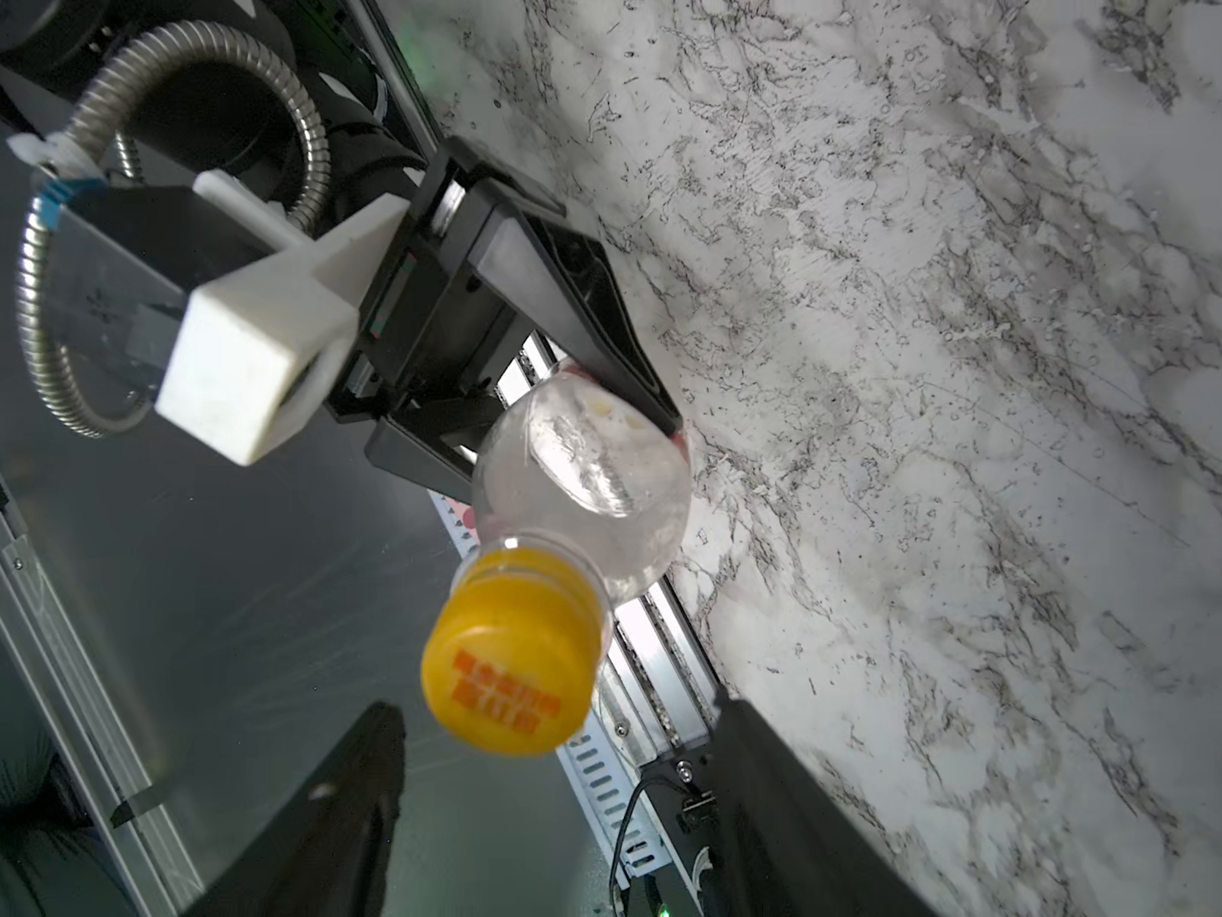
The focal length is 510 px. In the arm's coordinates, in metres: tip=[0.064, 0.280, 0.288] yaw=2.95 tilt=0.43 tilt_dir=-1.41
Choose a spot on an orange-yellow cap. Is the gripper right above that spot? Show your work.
Orange-yellow cap: at (512, 654)
Going straight down, the gripper lands at: (570, 737)
Error right in the image ≈ -0.009 m
Error up in the image ≈ 0.019 m
Image right, in the arm's axes = (cos(yaw), sin(yaw)) = (cos(2.95), sin(2.95)) = (-0.982, 0.190)
Image up, in the arm's axes = (-sin(yaw), cos(yaw)) = (-0.190, -0.982)
Move = error right · image right + error up · image up = -0.009 · (-0.982, 0.190) + 0.019 · (-0.190, -0.982) = (0.005, -0.020) m
Target = tip + move = (0.064, 0.280) + (0.005, -0.020) = (0.069, 0.260) m
Length of the move = √(0.005² + (-0.020)²) = 0.021 m
Lined up (within 0.02 m)? 0.021 ≥ 0.02, so no
